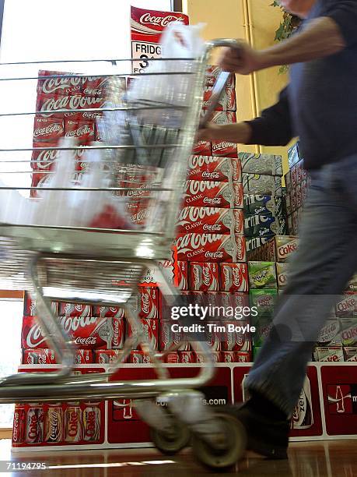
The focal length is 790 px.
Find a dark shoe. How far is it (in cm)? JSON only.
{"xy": [263, 432], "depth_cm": 240.8}
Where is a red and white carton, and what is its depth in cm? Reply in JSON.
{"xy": [78, 332], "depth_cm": 332.9}
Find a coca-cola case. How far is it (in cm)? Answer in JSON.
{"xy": [211, 248], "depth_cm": 361.0}
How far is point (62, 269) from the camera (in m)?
2.469
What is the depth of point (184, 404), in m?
2.263
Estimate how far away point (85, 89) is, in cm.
351.6
